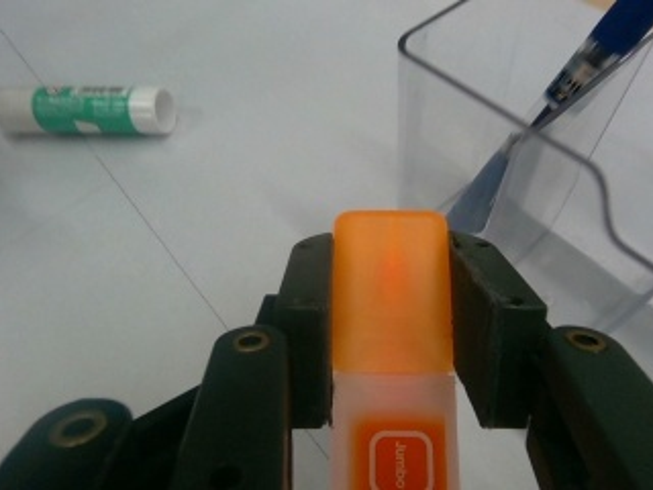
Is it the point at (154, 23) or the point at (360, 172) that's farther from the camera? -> The point at (154, 23)
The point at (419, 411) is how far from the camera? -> Approx. 0.071 metres
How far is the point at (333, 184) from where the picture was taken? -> Approx. 0.224 metres
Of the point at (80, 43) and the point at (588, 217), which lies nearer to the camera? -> The point at (588, 217)
